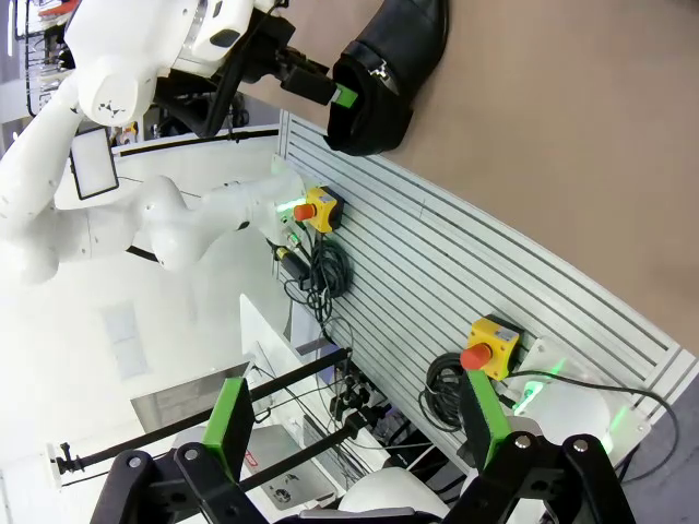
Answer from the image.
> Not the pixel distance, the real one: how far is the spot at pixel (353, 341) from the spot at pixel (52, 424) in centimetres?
204.6
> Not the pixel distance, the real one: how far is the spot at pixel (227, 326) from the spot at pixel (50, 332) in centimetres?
107.0
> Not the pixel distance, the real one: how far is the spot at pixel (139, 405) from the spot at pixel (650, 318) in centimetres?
98.9
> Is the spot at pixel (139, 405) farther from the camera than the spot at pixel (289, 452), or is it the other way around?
spot at pixel (289, 452)
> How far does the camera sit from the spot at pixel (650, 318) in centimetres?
31.2
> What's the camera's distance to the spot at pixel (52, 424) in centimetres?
174.1
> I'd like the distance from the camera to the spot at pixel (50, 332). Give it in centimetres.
156.6
